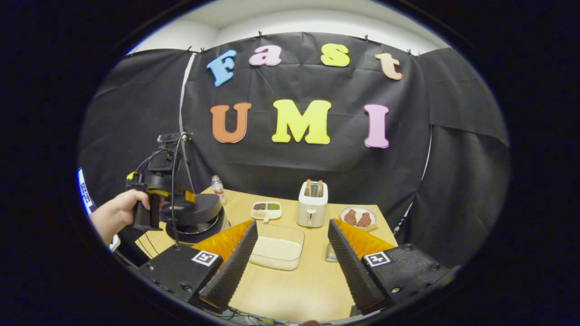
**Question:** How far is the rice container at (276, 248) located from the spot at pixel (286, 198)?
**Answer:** 0.512 metres

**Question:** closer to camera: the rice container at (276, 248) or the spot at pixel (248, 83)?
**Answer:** The rice container at (276, 248)

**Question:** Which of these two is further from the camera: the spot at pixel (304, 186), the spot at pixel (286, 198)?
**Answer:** The spot at pixel (286, 198)

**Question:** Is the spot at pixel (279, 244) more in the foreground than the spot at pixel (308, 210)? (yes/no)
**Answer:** Yes

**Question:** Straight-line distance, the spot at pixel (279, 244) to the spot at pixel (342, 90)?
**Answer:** 0.983 metres

